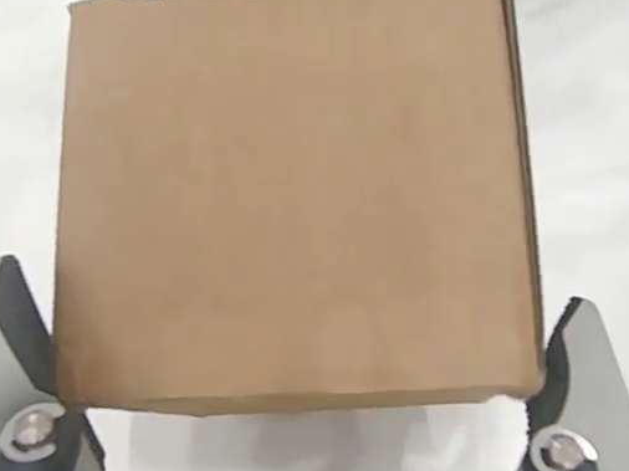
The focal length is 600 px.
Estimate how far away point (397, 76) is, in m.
0.104
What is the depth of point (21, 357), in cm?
9.6
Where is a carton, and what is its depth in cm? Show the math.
Pixel: (300, 188)
Edge pixels: (65, 94), (519, 82)
Size in pixels = sqrt((519 - 65)^2 + (94 - 82)^2) = 454 px
Real size ≈ 8.3 cm
Depth = focal length * real size / size in pixels = 600 * 8.3 / 454 = 11.0 cm
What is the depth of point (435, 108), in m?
0.103
